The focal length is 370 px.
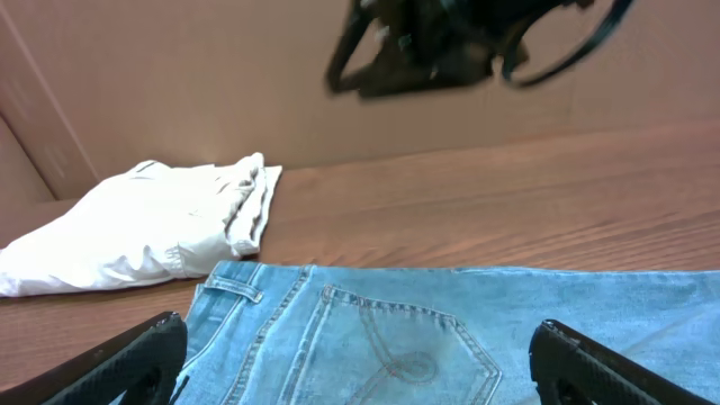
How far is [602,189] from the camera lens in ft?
1.507

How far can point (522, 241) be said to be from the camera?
39.0 centimetres

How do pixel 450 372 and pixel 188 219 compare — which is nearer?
pixel 450 372

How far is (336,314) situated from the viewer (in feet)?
1.090

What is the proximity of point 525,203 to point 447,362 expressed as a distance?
0.255 metres

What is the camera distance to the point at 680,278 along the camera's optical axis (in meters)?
0.318

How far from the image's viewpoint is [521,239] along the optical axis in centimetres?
39.4

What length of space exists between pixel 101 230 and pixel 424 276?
1.252ft

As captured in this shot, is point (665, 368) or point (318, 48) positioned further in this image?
point (318, 48)

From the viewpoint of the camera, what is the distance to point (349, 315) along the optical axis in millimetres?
329

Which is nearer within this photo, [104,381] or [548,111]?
[104,381]

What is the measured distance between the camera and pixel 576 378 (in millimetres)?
77

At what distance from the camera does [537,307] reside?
0.311m

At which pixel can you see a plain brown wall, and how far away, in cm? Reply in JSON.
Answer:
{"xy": [169, 78], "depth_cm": 55.2}

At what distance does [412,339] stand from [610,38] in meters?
0.549

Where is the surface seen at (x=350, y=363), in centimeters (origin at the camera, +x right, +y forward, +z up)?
(-1.0, 28.5, -12.5)

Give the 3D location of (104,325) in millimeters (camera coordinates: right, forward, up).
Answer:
(-253, 354, -119)
